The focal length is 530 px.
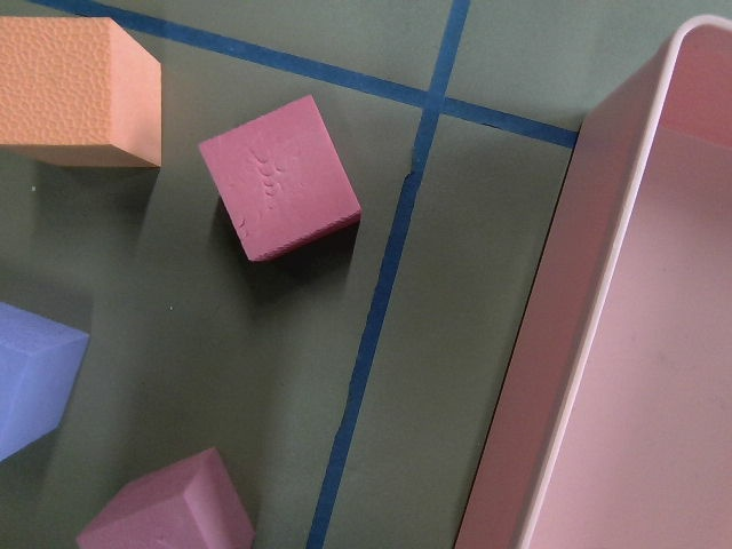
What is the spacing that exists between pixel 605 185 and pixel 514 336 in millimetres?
106

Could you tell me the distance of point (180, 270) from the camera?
298 mm

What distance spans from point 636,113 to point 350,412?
8.24 inches

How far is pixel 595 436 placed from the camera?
1.014 feet

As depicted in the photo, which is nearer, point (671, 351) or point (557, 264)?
point (557, 264)

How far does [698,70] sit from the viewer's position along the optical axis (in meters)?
0.233

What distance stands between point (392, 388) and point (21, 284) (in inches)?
8.58

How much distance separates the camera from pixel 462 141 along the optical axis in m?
0.298

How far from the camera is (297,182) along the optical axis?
24.4 centimetres

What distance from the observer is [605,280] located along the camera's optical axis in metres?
0.208

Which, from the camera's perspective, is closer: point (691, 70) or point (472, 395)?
point (691, 70)

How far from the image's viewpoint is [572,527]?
1.024 feet

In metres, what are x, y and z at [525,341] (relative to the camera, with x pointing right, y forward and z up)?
(0.087, 0.288, -0.038)

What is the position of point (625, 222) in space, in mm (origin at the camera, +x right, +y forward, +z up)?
(101, 206, 20)

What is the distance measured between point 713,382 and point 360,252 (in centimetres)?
22.1

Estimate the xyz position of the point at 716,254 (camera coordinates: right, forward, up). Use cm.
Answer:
(20.3, 30.5, 1.0)

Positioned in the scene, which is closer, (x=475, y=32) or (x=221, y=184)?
(x=221, y=184)

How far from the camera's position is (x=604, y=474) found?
0.311 meters

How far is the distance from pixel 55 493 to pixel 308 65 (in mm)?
284

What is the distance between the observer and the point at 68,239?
29.5cm

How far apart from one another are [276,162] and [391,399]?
0.492 feet
